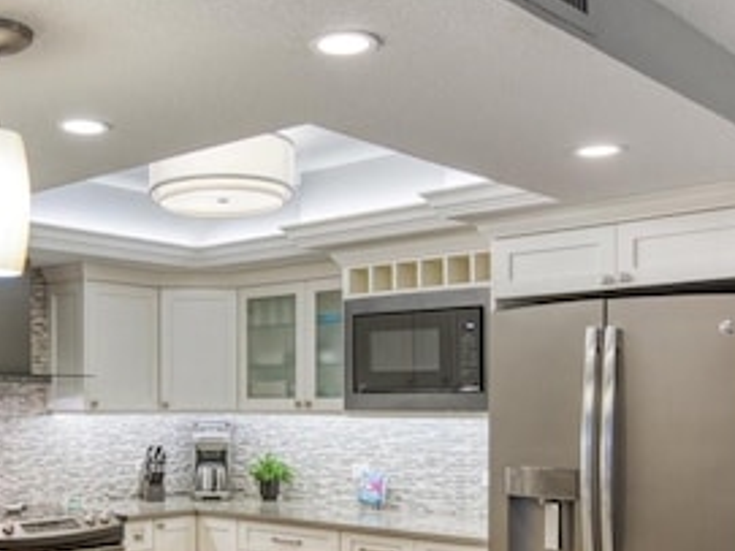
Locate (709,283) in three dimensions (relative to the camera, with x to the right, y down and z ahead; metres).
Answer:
(1.13, 0.04, 3.61)

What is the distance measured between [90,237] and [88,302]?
0.48 meters

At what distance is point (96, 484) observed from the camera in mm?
5572

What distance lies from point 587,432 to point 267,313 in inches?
97.9

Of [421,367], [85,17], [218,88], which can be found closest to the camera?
[85,17]

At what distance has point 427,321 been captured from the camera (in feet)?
15.3

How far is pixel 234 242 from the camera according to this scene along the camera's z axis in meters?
5.44

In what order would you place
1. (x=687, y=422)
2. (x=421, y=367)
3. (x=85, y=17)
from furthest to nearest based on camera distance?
(x=421, y=367) > (x=687, y=422) > (x=85, y=17)

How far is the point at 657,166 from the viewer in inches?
128

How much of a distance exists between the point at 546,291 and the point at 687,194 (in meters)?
0.62

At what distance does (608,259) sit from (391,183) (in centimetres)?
151

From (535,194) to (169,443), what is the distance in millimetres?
3239

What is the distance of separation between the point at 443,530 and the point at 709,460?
148 centimetres

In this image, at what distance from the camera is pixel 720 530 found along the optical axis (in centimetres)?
335

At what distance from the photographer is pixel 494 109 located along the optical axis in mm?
2586

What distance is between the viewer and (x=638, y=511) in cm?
350

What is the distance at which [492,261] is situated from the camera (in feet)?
13.7

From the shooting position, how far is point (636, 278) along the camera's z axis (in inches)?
146

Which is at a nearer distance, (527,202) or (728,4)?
(728,4)

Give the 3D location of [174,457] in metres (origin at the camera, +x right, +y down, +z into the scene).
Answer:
(-1.18, 1.11, 6.06)

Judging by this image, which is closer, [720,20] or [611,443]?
[720,20]

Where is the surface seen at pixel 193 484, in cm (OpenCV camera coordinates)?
(-105, 126, 599)

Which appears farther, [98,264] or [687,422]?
[98,264]
